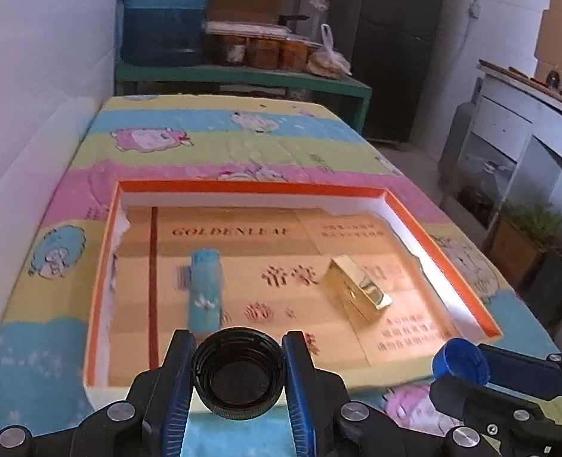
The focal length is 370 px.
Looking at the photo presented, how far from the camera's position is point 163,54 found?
948 mm

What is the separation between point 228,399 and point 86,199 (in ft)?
1.047

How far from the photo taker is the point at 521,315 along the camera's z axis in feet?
1.076

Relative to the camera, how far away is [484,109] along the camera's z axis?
135.1cm

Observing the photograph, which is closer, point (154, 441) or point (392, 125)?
point (154, 441)

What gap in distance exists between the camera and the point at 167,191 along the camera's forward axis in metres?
0.352

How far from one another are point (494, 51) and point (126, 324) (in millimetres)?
2352

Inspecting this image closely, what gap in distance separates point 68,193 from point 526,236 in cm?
143.7

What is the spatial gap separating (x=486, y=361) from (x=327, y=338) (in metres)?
0.127

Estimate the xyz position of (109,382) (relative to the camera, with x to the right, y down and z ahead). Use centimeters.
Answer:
(-10.4, 9.5, 19.4)

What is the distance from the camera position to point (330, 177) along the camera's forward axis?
0.499m

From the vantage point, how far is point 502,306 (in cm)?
33.6

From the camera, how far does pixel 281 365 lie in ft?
0.379

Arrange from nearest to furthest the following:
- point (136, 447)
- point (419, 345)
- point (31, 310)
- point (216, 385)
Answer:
point (136, 447) → point (216, 385) → point (31, 310) → point (419, 345)

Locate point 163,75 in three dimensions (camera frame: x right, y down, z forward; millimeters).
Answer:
(-323, -440, 948)

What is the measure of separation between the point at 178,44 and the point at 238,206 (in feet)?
2.666

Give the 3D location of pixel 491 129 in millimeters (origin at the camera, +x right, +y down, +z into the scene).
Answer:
(895, -420, 1335)

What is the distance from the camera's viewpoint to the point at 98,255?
282 millimetres

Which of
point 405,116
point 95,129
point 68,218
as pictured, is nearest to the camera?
point 68,218

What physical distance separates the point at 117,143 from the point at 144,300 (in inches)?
12.65

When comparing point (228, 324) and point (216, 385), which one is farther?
point (228, 324)

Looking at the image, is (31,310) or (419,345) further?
(419,345)

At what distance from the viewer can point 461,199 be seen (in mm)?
1577
